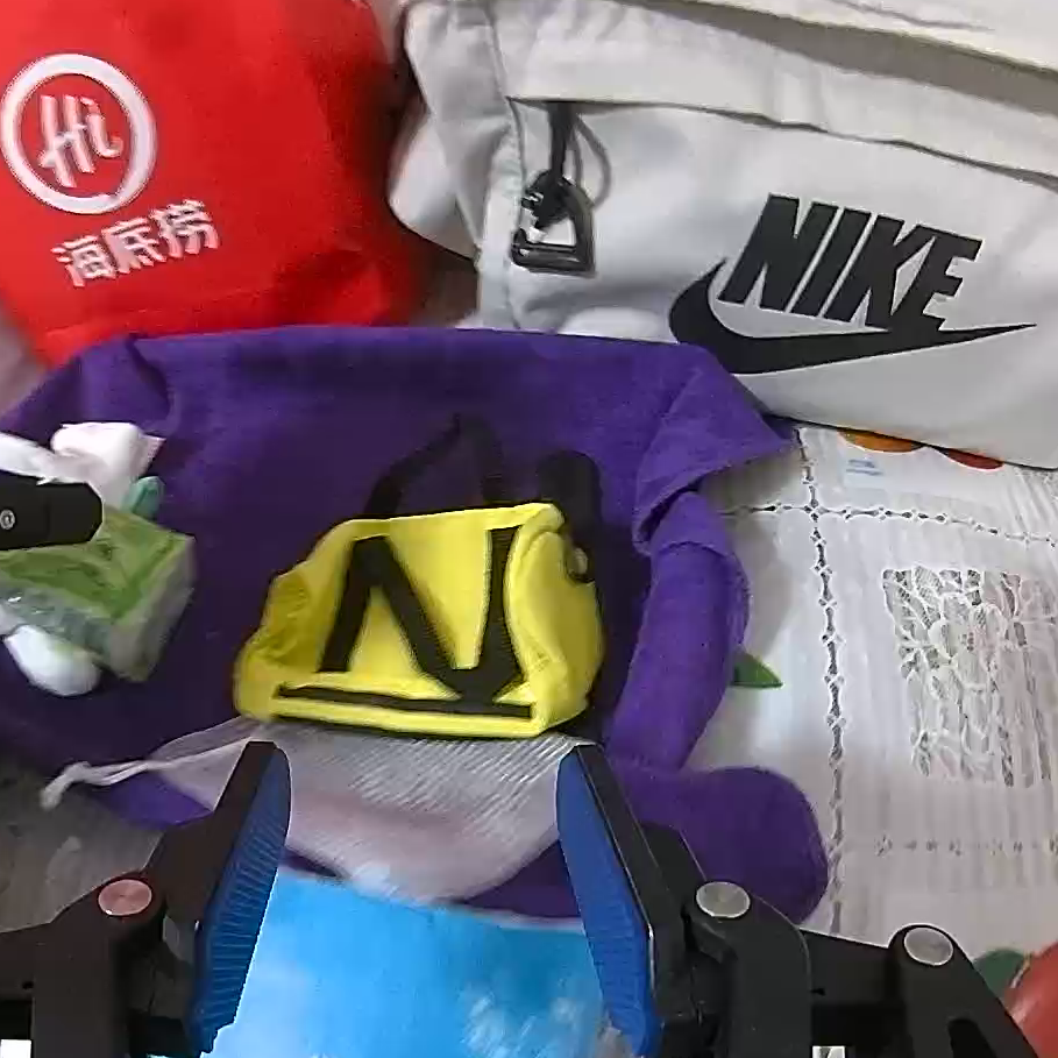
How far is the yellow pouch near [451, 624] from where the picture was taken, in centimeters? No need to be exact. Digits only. 21
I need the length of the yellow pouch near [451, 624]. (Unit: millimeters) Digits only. 108
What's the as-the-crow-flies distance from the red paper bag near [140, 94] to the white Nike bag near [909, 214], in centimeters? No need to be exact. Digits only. 30
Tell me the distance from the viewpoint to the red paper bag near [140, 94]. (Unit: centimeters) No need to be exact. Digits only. 24
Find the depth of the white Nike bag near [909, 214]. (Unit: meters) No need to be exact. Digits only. 0.17
